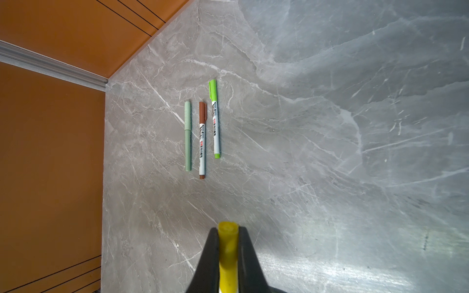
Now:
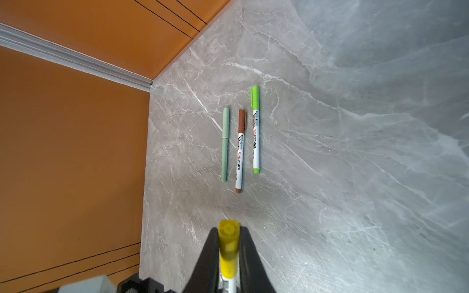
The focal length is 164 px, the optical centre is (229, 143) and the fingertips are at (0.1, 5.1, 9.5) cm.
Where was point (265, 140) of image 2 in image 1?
[223, 127]
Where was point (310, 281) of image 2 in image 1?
[265, 241]
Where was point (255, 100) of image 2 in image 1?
[213, 92]
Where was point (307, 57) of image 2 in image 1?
[254, 54]
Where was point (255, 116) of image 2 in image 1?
[214, 107]
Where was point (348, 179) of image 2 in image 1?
[287, 151]
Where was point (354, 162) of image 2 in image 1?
[291, 136]
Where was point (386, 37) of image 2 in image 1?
[307, 39]
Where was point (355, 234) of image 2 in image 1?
[294, 193]
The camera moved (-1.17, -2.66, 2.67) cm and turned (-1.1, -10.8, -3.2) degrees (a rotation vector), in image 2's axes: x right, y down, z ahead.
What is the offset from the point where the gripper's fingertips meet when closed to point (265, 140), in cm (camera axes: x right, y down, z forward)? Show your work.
Same point in image 1: (223, 127)
Lens distortion: small, but non-square pixels can throw off triangulation
Depth by eye ≈ 27.3 cm
Right of the camera = (x - centre x) × depth / focal length = (265 - 229) × 27.3 / 164 = 6.0 cm
Down from the camera = (y - centre y) × depth / focal length = (140 - 143) × 27.3 / 164 = -0.5 cm
From the fingertips = (right, down, depth) - fingertips = (6.0, -0.5, 27.3) - (0.1, 5.1, 9.5) = (5.9, -5.6, 17.8) cm
Is that point where the fingertips would close? no
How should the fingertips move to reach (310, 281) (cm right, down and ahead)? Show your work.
Same point in image 1: (265, 241)
Lens distortion: small
With the camera's turn undone = (265, 241) rotated by (1.1, 10.8, 3.2) degrees = (293, 245)
Disparity in y = 245 - 281 = -36 px
Pixels from centre = 245 - 143 = 102 px
Depth = (focal length × move down - pixels from centre × move ahead) / disparity = (164 × (-2.66) - 102 × 2.67) / (-36) = (-436.24 - 272.34) / (-36) = -708.58 / (-36) = 19.7 cm
Right of the camera ≈ 9.8 cm
Down from the camera ≈ 15.6 cm
From the fingertips = (right, down, depth) - fingertips = (9.8, 15.6, 19.7) - (0.1, 5.1, 9.5) = (9.7, 10.5, 10.2) cm
Is that point where the fingertips would close? no
